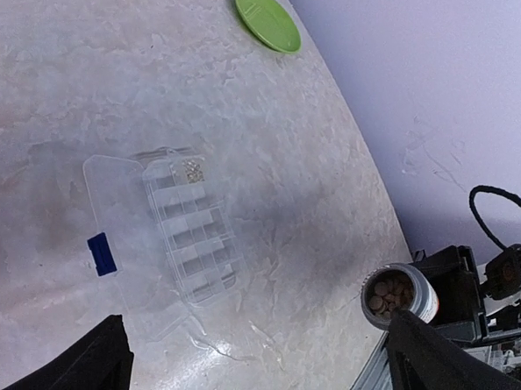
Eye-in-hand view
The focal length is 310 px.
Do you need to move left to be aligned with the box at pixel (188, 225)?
yes
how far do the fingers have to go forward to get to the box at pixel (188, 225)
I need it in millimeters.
~163 millimeters
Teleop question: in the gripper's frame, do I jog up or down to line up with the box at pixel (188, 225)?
down
